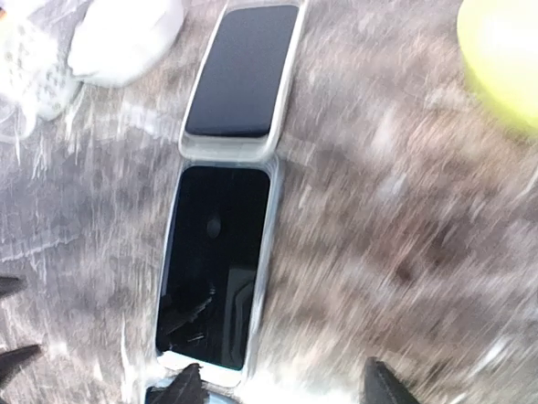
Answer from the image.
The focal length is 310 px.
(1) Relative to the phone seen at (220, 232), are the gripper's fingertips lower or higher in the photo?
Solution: Lower
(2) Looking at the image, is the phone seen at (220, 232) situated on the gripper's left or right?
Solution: Left
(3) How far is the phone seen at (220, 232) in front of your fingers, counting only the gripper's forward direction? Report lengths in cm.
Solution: About 11.5 centimeters
